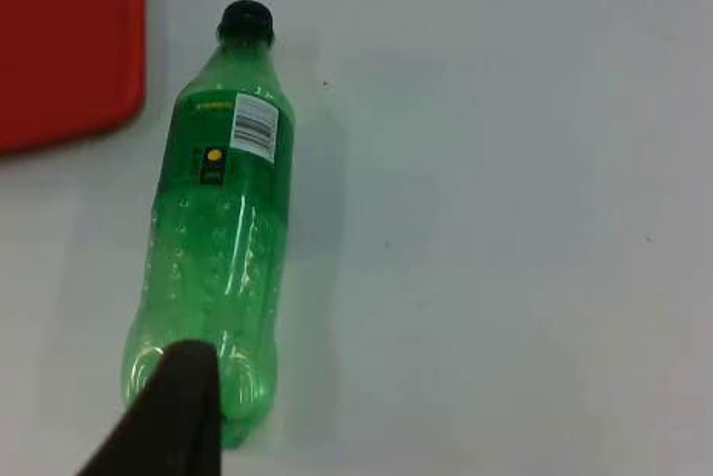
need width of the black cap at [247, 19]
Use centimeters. approx. 2.7 cm
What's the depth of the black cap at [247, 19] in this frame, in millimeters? approx. 507 mm
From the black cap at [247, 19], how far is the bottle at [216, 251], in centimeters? approx. 16.1 cm
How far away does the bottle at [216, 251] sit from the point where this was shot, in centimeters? approx. 39.3 cm
